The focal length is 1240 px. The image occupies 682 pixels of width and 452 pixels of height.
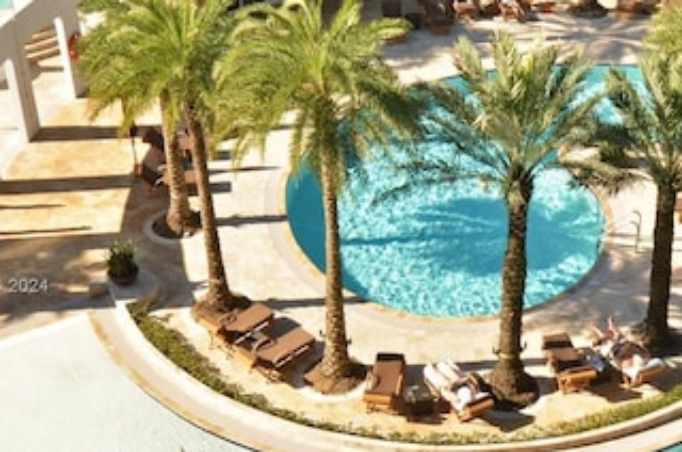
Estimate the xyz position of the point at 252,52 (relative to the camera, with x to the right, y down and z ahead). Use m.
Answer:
(-1.75, -3.47, 25.37)

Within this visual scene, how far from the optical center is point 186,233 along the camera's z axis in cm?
3452

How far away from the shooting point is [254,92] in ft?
82.8

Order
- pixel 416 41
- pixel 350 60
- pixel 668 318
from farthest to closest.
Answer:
pixel 416 41, pixel 668 318, pixel 350 60

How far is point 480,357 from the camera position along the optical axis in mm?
29341

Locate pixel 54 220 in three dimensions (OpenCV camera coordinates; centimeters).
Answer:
(-787, -12, 3529)

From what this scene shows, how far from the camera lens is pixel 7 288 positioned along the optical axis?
32.7 meters

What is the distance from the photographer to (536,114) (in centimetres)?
2532

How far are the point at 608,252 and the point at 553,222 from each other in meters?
2.36

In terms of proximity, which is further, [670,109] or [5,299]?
[5,299]

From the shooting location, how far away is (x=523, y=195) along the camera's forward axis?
25743 mm

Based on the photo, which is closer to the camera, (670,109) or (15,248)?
(670,109)

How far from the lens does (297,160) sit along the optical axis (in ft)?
82.5

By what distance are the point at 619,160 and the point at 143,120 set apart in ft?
60.0

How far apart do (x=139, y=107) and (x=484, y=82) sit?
807 cm

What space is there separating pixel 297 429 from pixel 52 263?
9590 millimetres

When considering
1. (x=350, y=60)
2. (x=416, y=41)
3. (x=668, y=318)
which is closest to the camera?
(x=350, y=60)

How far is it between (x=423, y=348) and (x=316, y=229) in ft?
22.1

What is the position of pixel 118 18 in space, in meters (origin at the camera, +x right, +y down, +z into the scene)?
(-5.04, -4.73, 29.28)

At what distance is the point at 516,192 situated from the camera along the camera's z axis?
25.6 m

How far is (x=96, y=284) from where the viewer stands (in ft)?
106

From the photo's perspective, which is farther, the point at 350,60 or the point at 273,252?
the point at 273,252

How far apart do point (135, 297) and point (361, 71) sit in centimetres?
1002
